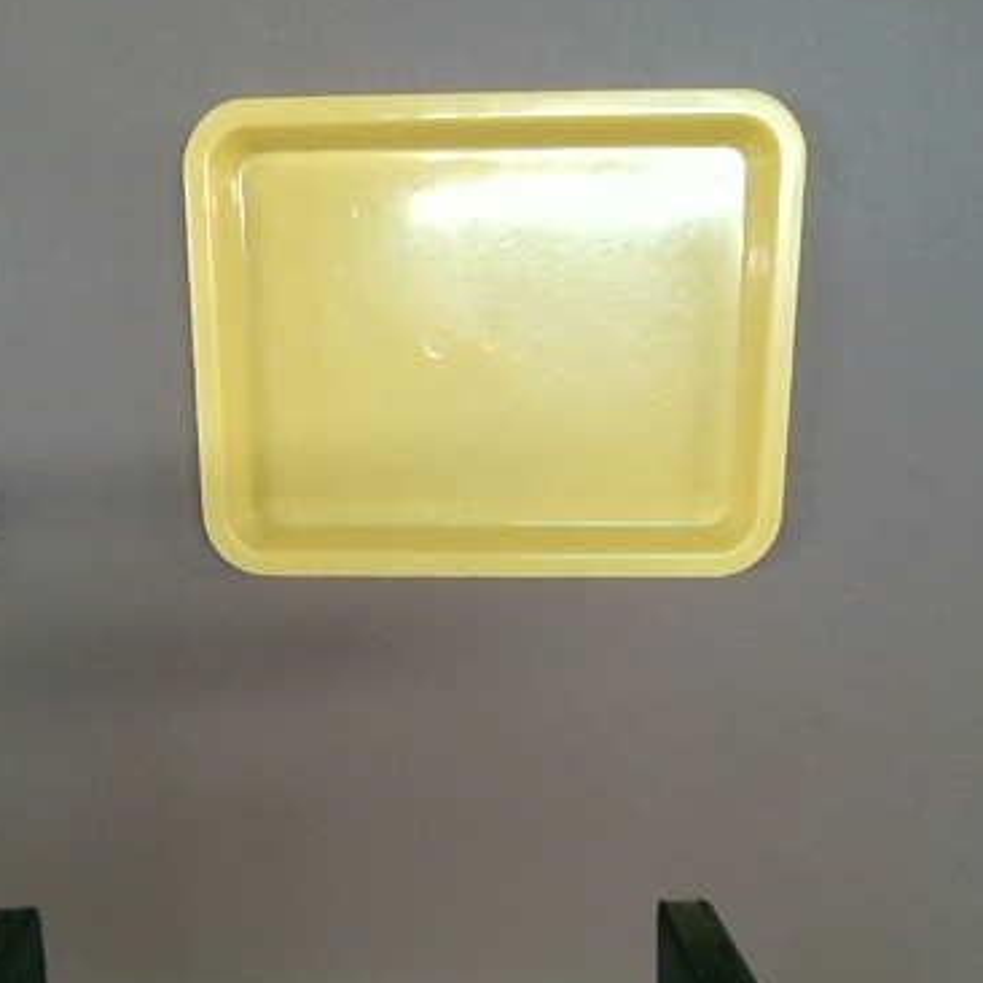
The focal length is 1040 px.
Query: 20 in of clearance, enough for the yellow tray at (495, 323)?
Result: Yes
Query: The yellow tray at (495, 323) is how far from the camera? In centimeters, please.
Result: 60 cm
